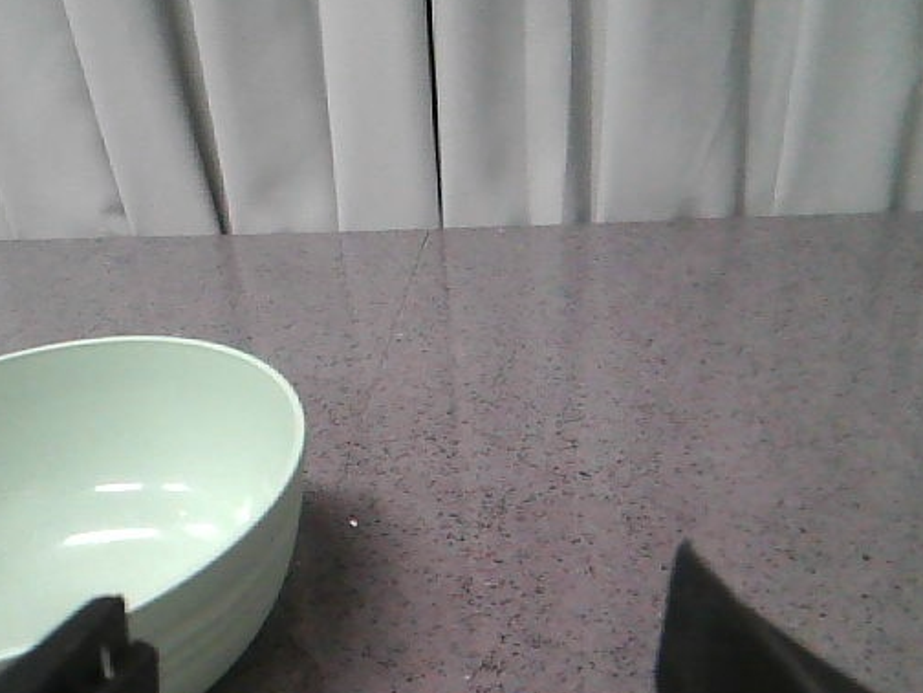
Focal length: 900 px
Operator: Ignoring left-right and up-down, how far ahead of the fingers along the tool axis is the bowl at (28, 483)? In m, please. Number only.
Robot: 0.272
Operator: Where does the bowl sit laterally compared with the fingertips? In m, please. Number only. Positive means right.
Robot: -0.165
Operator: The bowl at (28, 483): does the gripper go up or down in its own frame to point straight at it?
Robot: down
